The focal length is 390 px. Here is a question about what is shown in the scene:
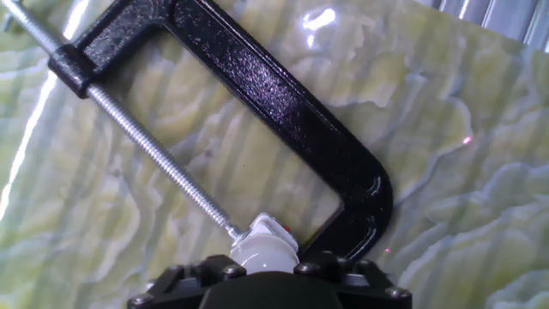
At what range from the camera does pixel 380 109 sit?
1.082ft

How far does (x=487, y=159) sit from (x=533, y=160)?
0.039 metres

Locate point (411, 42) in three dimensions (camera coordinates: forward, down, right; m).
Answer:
(0.329, -0.092, 0.113)

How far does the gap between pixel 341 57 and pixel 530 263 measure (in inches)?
9.34

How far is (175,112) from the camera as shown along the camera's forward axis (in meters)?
0.332

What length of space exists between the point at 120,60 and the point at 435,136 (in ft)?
0.886

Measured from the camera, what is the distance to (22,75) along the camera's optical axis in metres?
0.334

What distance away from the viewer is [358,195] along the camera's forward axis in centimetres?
31.7

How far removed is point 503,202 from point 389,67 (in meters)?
0.149

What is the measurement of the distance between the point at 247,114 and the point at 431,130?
0.156 meters

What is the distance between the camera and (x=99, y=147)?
13.11 inches

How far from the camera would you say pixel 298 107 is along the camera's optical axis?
316 millimetres

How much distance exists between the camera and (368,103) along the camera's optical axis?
0.330 m

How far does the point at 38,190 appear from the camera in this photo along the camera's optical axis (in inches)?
13.17

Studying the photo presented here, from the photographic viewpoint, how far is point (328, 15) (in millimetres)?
330

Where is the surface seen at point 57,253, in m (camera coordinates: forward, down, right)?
(0.335, 0.088, -0.189)

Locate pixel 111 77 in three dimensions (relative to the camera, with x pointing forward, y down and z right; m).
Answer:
(0.332, -0.063, -0.141)

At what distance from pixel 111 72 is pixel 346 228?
0.234 metres
